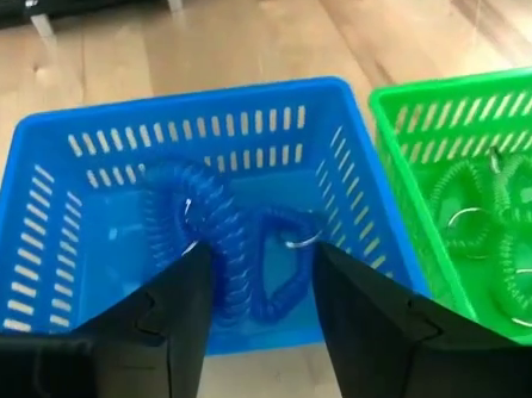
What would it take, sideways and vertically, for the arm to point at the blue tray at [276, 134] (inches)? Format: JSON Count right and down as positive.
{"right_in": 0.6, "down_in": -0.7}
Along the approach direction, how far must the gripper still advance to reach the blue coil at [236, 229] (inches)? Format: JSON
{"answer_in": 0.5}
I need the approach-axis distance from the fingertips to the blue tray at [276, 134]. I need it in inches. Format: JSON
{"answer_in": 3.8}
